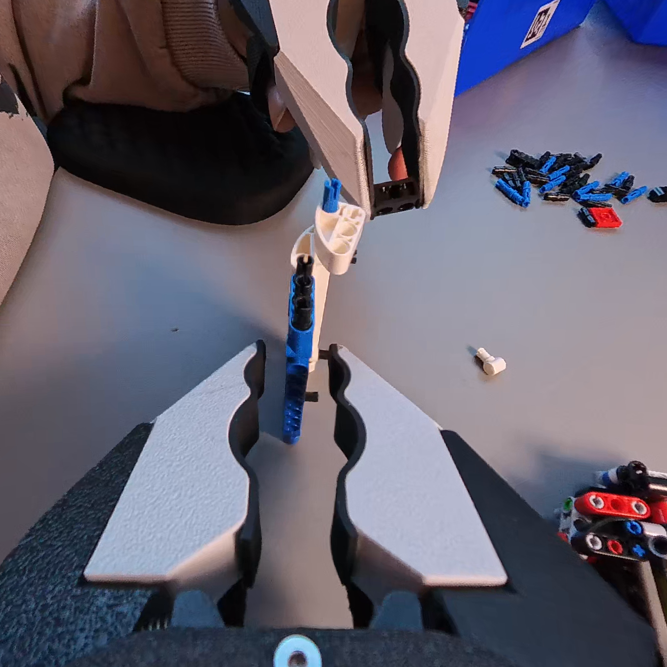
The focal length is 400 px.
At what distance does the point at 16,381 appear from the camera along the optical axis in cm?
18.4

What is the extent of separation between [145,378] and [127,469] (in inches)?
5.10

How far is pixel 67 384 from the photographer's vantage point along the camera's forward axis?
7.34 inches

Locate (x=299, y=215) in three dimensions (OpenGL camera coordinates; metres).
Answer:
(-0.025, 0.077, -0.281)

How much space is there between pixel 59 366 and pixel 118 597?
17.8cm

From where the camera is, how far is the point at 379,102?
0.228m

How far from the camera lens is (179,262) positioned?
0.243 m

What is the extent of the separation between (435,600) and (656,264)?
12.18 inches

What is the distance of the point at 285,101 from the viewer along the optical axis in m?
0.162

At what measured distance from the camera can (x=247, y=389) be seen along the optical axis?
0.104 meters

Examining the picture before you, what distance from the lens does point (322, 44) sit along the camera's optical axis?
0.505 ft

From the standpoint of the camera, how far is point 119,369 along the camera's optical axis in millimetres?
194

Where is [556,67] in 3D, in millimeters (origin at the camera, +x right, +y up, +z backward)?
(215, 255, -450)

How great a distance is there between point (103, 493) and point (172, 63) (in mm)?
296

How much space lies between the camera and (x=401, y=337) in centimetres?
22.7

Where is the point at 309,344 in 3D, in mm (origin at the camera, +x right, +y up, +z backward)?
(-8, -4, -118)
